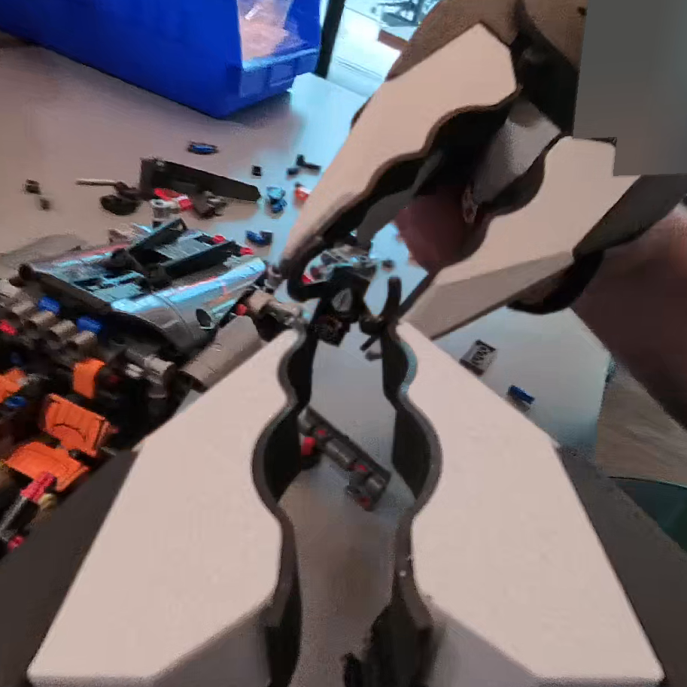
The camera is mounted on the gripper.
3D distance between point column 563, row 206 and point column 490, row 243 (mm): 27
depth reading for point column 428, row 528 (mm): 78
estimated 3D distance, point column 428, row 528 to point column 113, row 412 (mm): 168
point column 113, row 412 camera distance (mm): 218
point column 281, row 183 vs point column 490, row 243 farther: point column 281, row 183
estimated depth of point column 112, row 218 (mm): 386
